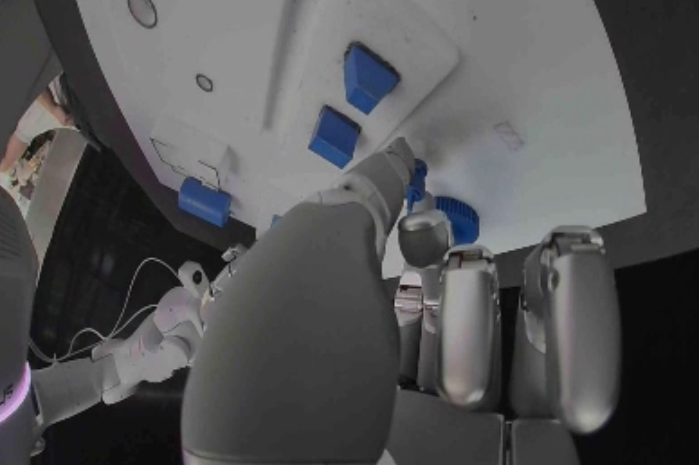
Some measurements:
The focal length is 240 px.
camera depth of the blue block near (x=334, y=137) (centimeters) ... 11.3
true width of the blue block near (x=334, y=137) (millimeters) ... 22
